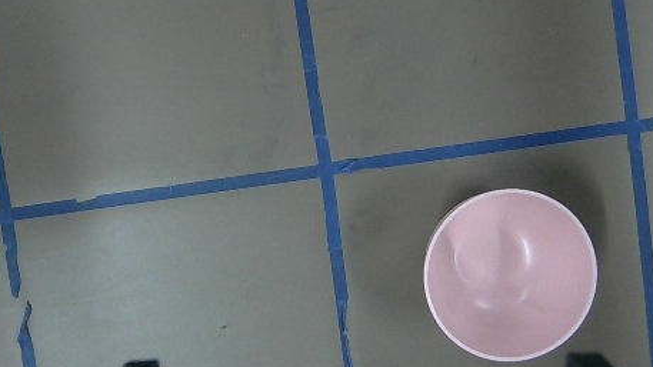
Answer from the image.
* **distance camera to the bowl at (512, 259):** 50 cm
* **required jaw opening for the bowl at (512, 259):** 12 cm
